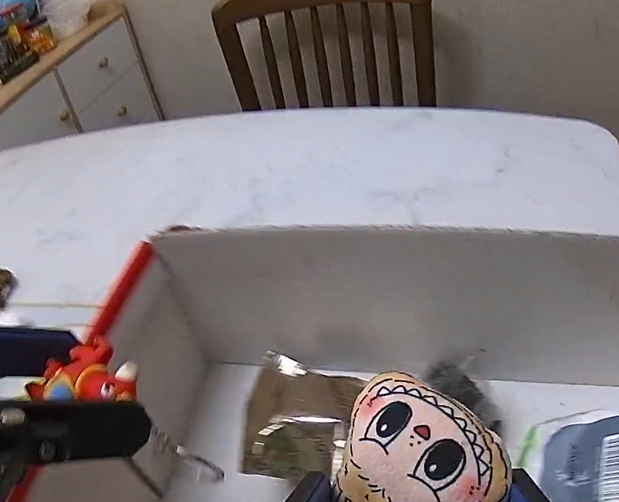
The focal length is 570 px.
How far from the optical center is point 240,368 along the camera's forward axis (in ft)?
1.209

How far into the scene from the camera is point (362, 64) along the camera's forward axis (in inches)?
47.06

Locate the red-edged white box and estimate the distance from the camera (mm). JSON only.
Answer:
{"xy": [413, 289], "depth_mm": 289}

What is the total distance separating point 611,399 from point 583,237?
0.111 metres

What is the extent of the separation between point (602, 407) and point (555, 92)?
3.531ft

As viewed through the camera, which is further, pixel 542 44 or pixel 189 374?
pixel 542 44

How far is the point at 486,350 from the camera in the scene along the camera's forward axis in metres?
0.301

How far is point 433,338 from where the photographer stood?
307 millimetres

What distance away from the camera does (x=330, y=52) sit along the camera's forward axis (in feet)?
3.923

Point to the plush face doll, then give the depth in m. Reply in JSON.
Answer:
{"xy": [425, 458], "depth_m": 0.124}

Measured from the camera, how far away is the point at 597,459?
8.29 inches

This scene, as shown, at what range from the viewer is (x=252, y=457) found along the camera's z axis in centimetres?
27.0

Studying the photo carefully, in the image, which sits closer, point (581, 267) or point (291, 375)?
point (581, 267)

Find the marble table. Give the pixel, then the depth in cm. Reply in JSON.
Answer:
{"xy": [283, 173], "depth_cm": 54.1}

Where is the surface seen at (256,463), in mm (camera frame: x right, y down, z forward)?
(-28, 103, 270)

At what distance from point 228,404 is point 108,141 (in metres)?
0.483

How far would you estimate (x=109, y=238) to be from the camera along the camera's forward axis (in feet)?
1.755

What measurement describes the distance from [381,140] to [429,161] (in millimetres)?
64

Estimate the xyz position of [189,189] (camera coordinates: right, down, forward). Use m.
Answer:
(-0.119, -0.062, 0.562)

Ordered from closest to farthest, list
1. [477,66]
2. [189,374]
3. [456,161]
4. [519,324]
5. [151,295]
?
1. [519,324]
2. [151,295]
3. [189,374]
4. [456,161]
5. [477,66]
